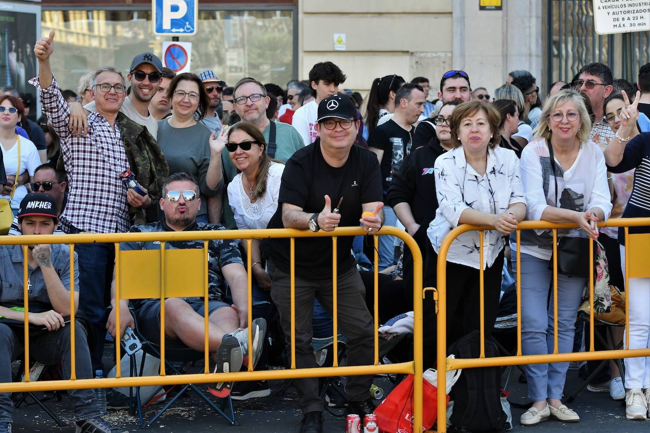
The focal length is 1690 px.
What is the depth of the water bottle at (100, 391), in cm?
1116.1
